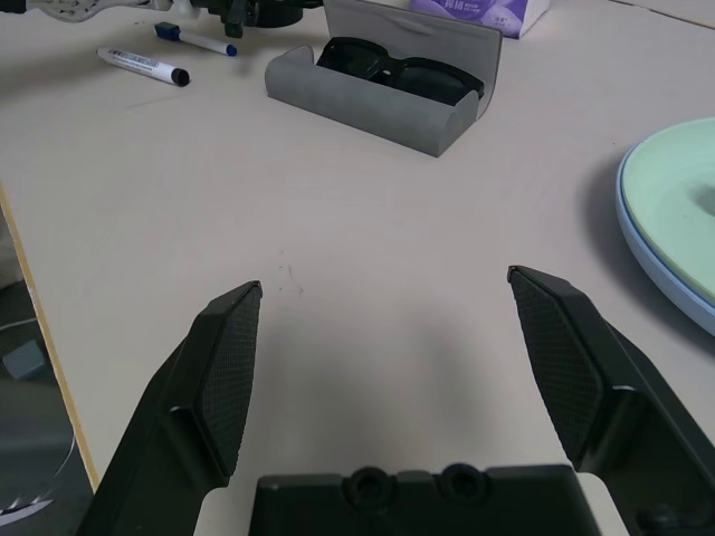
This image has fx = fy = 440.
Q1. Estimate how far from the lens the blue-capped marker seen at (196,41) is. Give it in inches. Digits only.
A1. 15.6

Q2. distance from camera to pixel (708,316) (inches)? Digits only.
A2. 7.0

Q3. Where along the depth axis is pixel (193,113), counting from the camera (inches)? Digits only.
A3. 12.6

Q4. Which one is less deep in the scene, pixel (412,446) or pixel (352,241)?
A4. pixel (412,446)

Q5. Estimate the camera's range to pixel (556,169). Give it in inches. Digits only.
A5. 10.8

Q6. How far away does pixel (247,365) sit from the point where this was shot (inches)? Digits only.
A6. 4.4

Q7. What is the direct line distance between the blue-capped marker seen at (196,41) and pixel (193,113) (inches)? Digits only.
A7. 4.8

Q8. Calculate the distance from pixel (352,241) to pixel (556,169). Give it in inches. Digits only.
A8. 5.6

